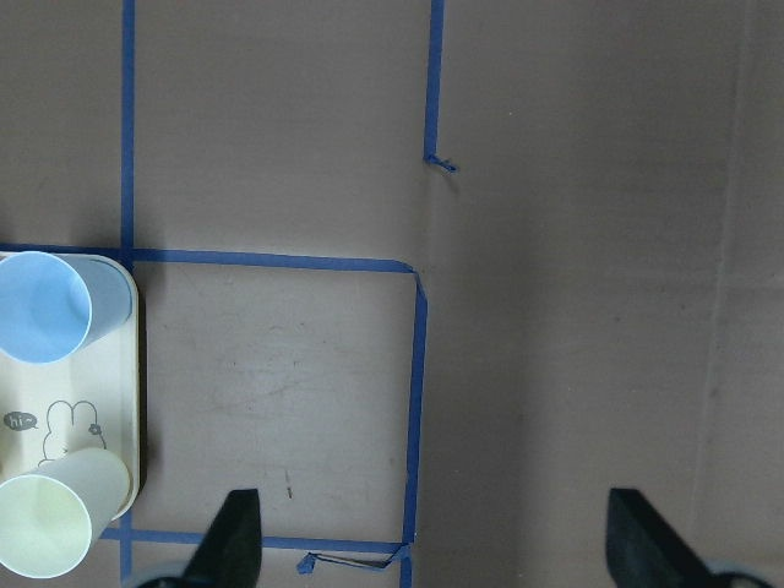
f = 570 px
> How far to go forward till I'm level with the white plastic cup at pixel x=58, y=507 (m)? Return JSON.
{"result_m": 0.283}
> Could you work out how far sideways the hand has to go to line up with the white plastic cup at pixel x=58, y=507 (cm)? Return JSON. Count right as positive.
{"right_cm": -28.5}
